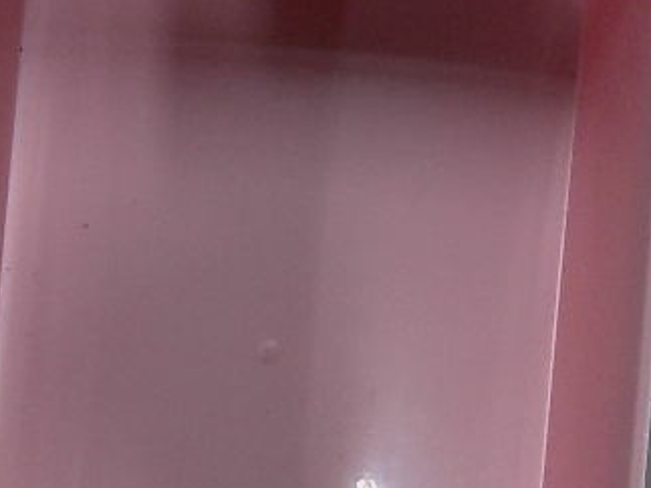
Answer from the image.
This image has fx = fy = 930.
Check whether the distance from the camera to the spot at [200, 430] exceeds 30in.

no

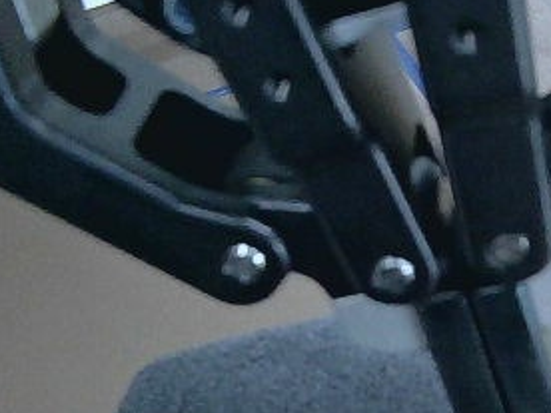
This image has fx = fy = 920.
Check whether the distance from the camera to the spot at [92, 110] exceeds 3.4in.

yes

